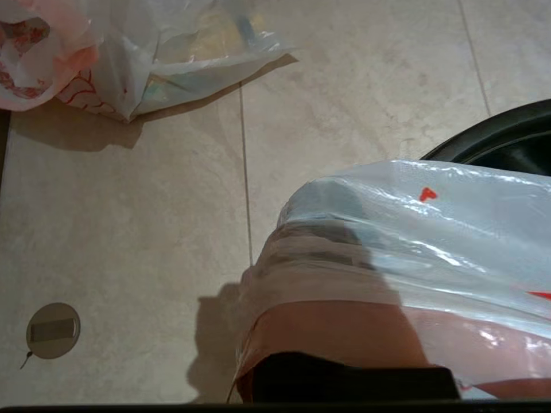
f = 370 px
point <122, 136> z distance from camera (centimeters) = 48.2
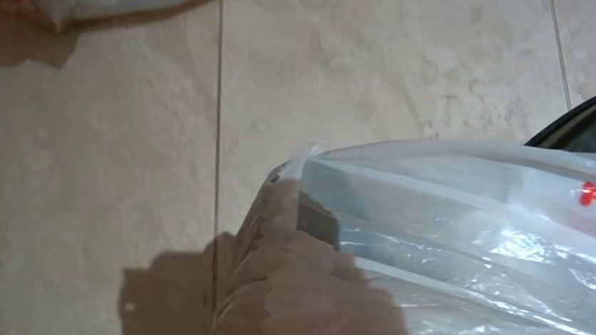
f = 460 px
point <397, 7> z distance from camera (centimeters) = 45.4
